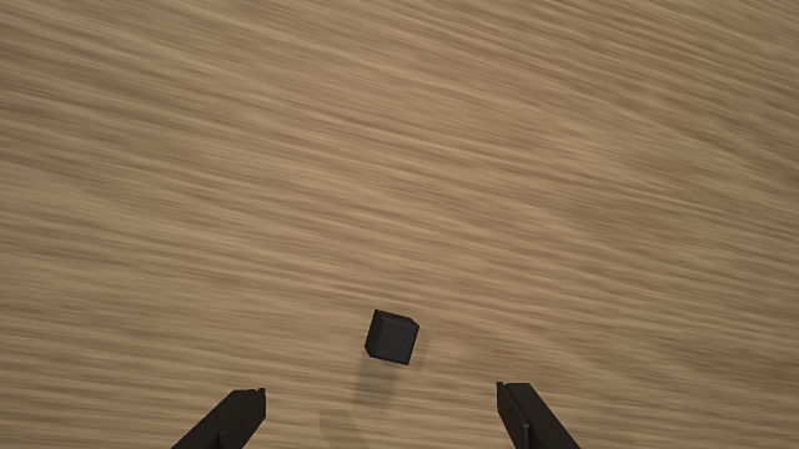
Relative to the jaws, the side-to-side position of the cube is 0.2 cm to the right.
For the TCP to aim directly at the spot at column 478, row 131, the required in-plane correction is 4.2 cm to the right and 10.1 cm up.
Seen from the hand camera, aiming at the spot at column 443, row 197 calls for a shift up.
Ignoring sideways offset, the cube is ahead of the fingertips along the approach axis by 4.4 cm.
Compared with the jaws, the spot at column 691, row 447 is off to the right.
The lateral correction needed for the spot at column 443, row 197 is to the right.
